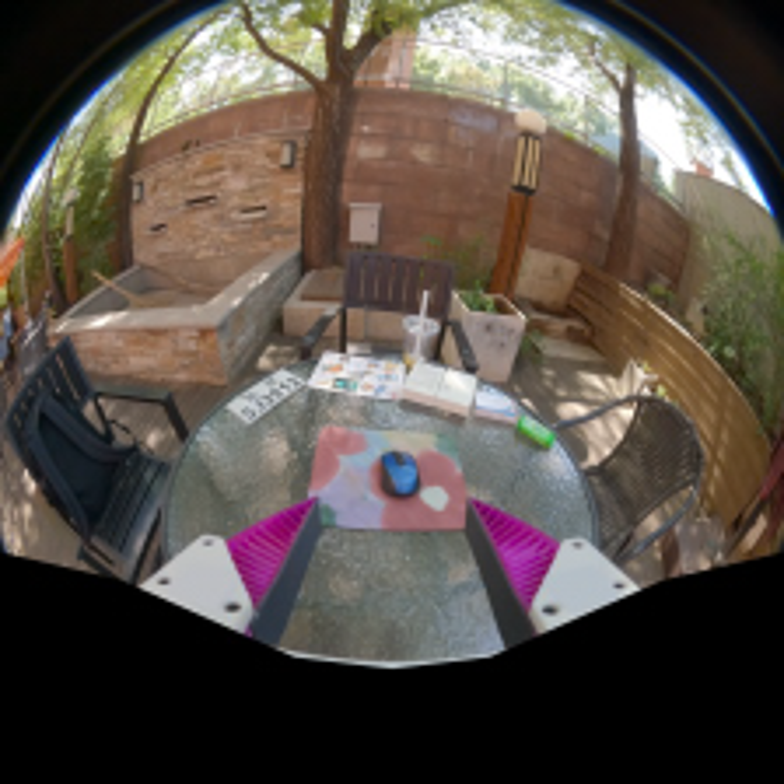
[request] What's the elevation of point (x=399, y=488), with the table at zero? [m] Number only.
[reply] 0.024
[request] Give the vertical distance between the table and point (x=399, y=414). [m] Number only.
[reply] 0.000
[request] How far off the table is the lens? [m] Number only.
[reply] 0.416
